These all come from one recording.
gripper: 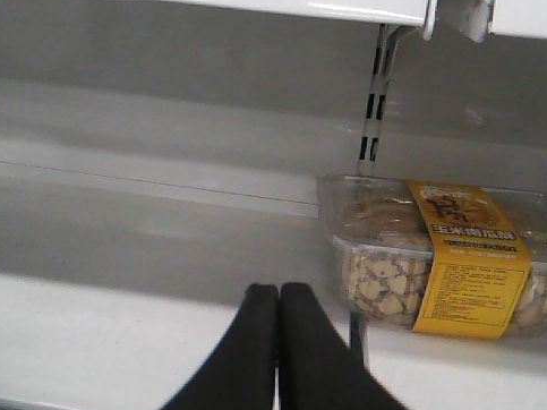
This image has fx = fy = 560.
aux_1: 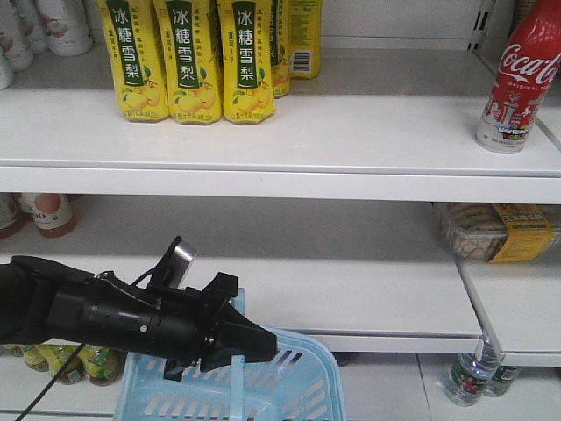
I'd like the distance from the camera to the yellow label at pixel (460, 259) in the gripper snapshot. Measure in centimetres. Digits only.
42.6
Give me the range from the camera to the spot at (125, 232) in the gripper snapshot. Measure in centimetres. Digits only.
60.6
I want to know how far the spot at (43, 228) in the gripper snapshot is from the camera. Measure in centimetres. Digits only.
60.0
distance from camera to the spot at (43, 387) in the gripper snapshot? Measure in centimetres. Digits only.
39.6
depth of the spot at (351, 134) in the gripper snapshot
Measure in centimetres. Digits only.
62.4
